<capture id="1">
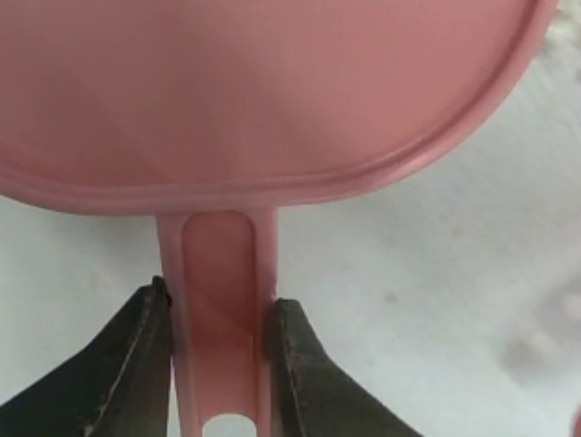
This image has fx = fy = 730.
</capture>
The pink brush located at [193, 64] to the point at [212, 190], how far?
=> roughly 0.9 in
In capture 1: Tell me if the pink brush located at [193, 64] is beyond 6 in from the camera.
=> no
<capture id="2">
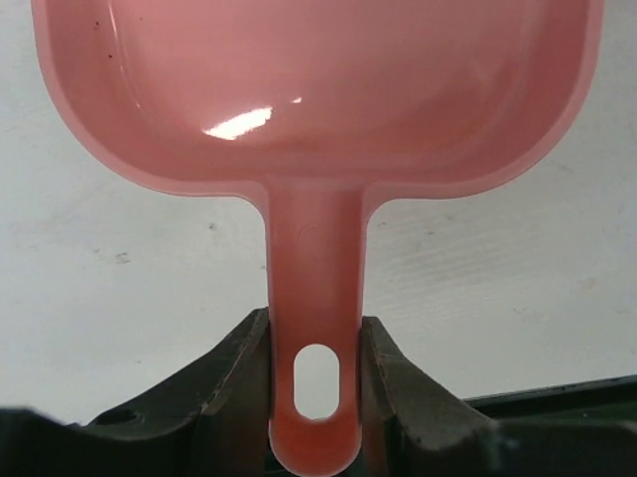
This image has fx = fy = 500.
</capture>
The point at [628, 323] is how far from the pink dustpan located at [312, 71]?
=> Around 7.8 in, point to point.
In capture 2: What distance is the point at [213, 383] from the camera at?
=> 3.5 in from the camera.
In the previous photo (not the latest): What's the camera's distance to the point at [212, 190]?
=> 5.2 in.
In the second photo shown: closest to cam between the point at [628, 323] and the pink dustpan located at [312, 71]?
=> The pink dustpan located at [312, 71], by the look of it.
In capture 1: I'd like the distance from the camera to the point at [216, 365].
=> It's about 4.0 in away.
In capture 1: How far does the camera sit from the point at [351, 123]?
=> Approximately 5.1 in.
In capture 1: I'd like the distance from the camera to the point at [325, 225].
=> The point at [325, 225] sits about 7.4 in away.
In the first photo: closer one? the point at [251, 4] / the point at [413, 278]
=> Closer: the point at [251, 4]
